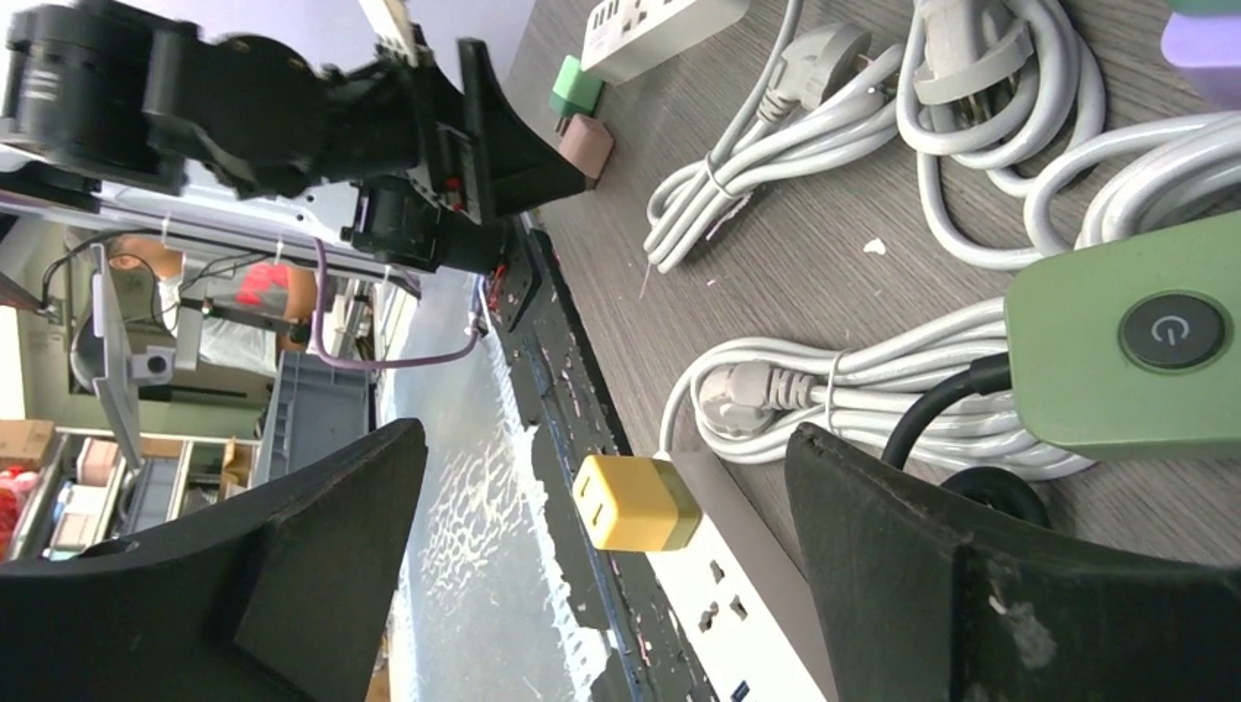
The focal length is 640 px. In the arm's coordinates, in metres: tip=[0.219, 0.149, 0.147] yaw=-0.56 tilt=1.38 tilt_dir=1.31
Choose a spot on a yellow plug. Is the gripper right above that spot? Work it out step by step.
Yellow plug: pixel (635, 503)
Spot straight below the gripper: (935, 482)
Offset right in the picture: about -0.099 m
Offset up in the picture: about -0.002 m
Picture right, in the arm's axes = (cos(yaw), sin(yaw)) = (cos(-0.56), sin(-0.56)) = (0.847, -0.531)
Picture up, in the arm's axes = (-sin(yaw), cos(yaw)) = (0.531, 0.847)
Move = offset right * picture right + offset up * picture up = -0.099 * (0.847, -0.531) + (-0.002) * (0.531, 0.847) = (-0.085, 0.051) m
Target = tip + move = (0.219, 0.149) + (-0.085, 0.051) = (0.134, 0.200) m
Distance to move = sqrt((-0.085)^2 + 0.051^2) = 0.099 m
Lined up (within 0.02 m)? 0.099 >= 0.02, so no
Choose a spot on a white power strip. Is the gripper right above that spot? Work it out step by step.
White power strip: pixel (735, 585)
Spot straight below the gripper: (935, 482)
Offset right in the picture: about -0.078 m
Offset up in the picture: about -0.035 m
Picture right, in the arm's axes = (cos(yaw), sin(yaw)) = (cos(-0.56), sin(-0.56)) = (0.847, -0.531)
Picture up, in the arm's axes = (-sin(yaw), cos(yaw)) = (0.531, 0.847)
Move = offset right * picture right + offset up * picture up = -0.078 * (0.847, -0.531) + (-0.035) * (0.531, 0.847) = (-0.085, 0.012) m
Target = tip + move = (0.219, 0.149) + (-0.085, 0.012) = (0.134, 0.161) m
Distance to move = sqrt((-0.085)^2 + 0.012^2) = 0.086 m
Lined up (within 0.02 m)? 0.086 >= 0.02, so no
